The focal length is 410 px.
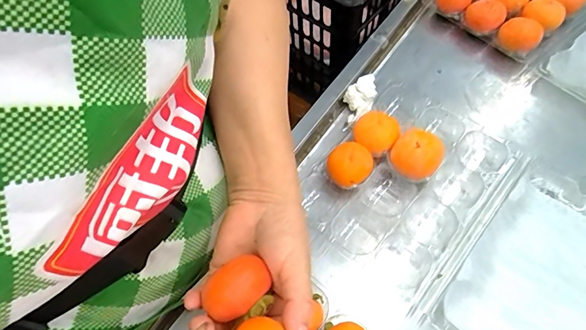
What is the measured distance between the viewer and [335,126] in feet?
1.71

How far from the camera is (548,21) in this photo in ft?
1.74

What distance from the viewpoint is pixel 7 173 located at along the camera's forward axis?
0.492 feet

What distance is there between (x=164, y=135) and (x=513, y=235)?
37.0 cm

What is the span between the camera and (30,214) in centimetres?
16.0

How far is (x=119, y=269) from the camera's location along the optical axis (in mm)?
271

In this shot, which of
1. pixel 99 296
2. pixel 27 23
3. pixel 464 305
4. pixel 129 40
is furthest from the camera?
pixel 464 305

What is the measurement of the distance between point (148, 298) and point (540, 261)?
0.38 meters

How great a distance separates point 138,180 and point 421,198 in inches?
12.66

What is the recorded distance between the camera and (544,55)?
52.8 centimetres

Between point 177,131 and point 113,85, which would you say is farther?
point 177,131

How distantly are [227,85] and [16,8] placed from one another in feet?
0.55

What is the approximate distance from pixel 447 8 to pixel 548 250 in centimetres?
35.4

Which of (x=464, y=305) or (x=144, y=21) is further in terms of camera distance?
(x=464, y=305)

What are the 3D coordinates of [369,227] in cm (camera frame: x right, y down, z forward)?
(8.3, 6.9, 44.2)

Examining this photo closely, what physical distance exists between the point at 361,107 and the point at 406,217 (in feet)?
0.48

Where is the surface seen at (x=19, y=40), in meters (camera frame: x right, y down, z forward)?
(-0.102, -0.046, 0.151)

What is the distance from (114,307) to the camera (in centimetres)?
29.0

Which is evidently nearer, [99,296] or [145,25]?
[145,25]

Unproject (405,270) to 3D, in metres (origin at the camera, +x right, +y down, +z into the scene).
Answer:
(0.118, 0.111, 0.424)

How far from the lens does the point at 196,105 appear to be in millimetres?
254

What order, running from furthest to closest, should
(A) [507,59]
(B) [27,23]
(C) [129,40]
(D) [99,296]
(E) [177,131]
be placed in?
(A) [507,59] → (D) [99,296] → (E) [177,131] → (C) [129,40] → (B) [27,23]

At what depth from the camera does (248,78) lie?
0.998 feet
